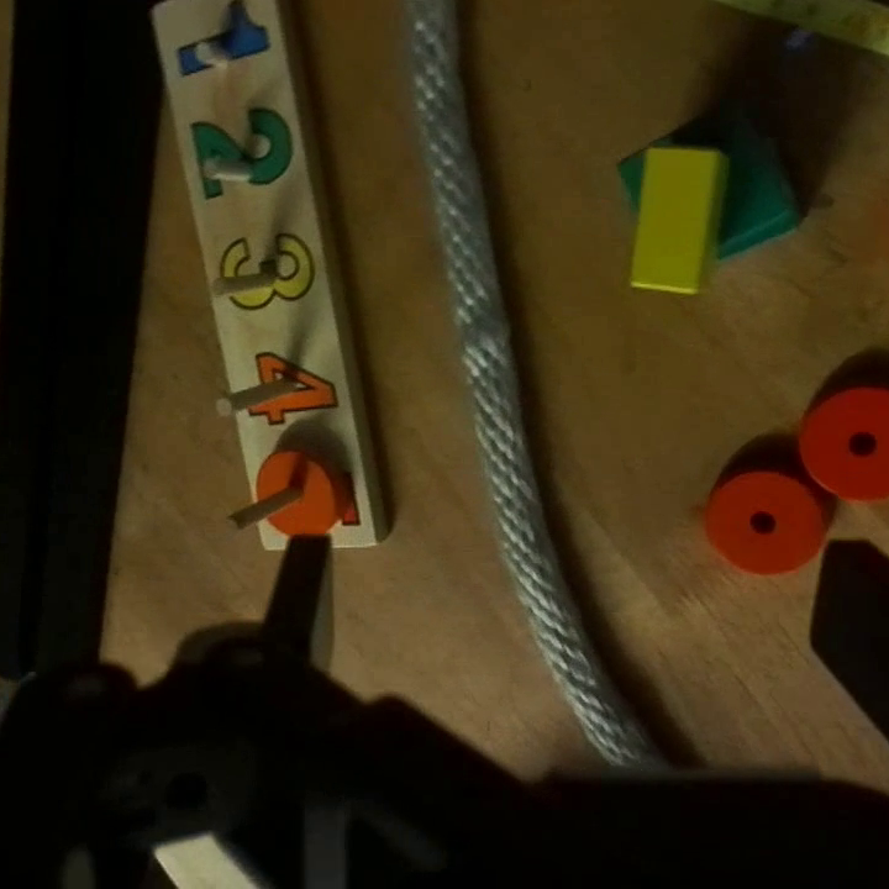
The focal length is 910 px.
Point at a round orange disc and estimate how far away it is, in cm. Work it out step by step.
Pixel: (768, 516)
Edges: (750, 571), (782, 475)
Size in the image = sqrt((782 - 750)**2 + (571 - 475)**2) = 101 px
True size ~ 3.3 cm
Depth = focal length * true size / size in the image = 910 * 3.3 / 101 = 29.7 cm
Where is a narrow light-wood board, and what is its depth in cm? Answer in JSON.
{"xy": [258, 217], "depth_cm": 33.7}
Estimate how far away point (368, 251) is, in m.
0.335
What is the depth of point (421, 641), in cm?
36.8
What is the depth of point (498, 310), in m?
0.308
